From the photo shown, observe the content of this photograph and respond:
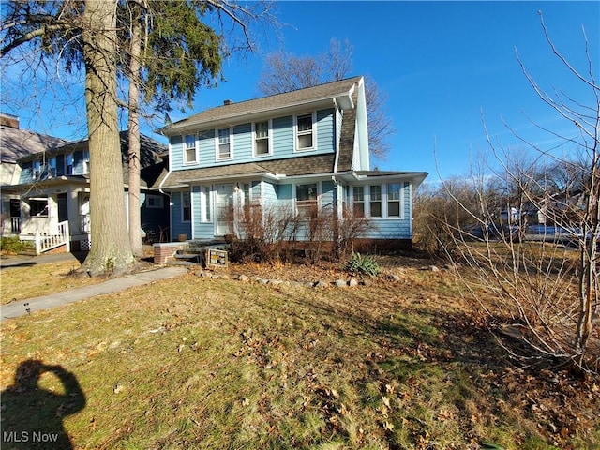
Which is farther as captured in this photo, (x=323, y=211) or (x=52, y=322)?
(x=323, y=211)

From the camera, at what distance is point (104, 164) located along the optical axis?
8.10 metres

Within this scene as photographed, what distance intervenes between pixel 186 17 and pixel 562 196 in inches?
539

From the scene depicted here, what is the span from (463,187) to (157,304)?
8669 mm

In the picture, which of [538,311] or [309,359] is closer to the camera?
[538,311]

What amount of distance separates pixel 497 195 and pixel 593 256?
218cm

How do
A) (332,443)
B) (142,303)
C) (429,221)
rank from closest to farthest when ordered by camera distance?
(332,443), (142,303), (429,221)

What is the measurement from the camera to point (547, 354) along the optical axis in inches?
114

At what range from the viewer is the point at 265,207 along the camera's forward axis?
912cm

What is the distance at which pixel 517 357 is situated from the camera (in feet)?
10.2

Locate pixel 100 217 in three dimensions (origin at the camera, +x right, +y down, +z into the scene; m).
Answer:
(-5.66, -0.20, 8.09)

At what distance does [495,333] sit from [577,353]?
1.31 m

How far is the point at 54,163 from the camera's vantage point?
18422 mm

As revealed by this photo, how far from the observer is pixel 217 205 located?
510 inches

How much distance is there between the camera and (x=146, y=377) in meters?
3.15

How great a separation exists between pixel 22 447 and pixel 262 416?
191cm

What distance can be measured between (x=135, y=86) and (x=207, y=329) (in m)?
9.95

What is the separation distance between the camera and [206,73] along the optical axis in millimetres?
13180

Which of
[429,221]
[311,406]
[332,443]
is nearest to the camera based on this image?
[332,443]

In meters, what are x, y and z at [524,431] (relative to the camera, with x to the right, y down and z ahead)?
(1.76, 1.62, 2.24)

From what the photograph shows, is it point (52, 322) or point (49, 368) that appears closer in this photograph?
point (49, 368)

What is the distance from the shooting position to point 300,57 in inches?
958

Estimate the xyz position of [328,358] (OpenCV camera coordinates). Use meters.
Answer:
(0.34, 1.61, 3.43)
